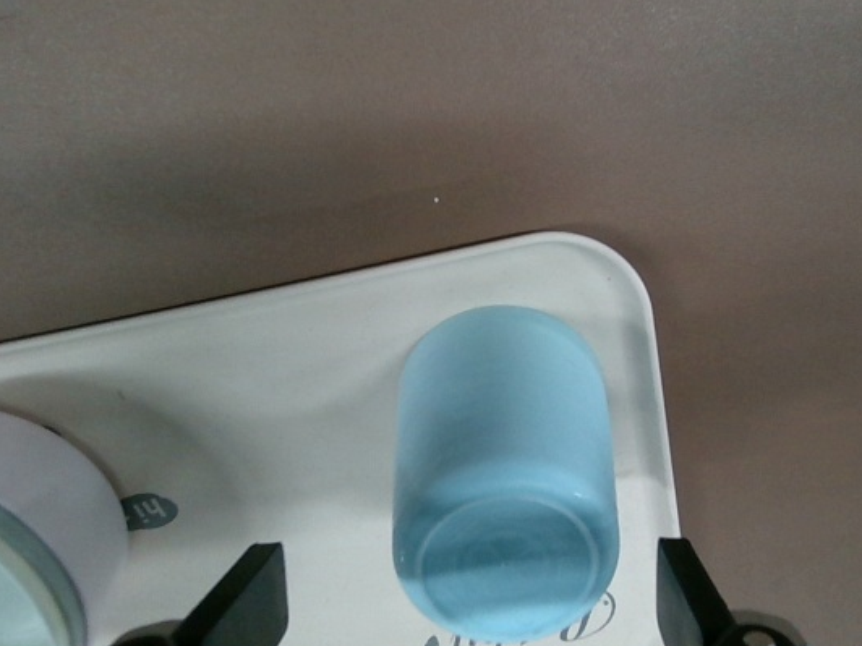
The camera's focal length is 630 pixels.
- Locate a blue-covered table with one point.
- There isn't a blue-covered table in this view.
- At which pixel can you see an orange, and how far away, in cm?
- I can't spot any orange.
